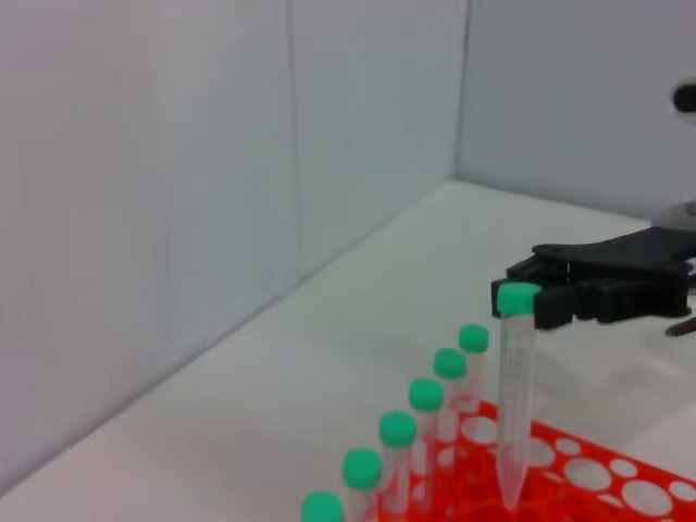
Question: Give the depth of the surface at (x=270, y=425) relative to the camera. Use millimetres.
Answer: I'd say 546 millimetres.

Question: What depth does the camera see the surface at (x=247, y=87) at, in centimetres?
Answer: I'd estimate 58.1 centimetres.

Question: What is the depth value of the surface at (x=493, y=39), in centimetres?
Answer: The depth is 88.9 centimetres.

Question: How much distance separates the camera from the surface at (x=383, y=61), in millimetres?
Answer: Roughly 747 millimetres.

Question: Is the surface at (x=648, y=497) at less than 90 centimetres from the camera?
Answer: yes

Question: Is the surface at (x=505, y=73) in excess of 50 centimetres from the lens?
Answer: yes

